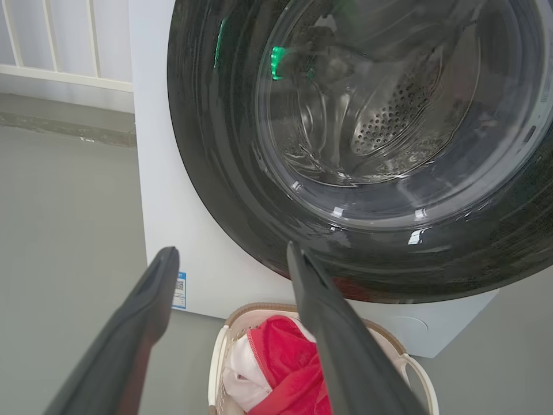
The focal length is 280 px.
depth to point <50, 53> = 888 mm
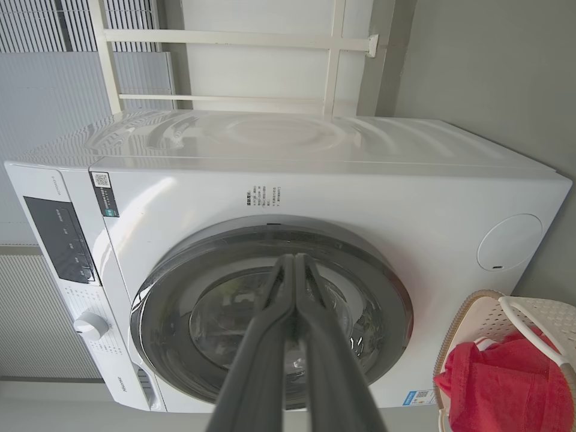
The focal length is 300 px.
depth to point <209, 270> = 405 mm
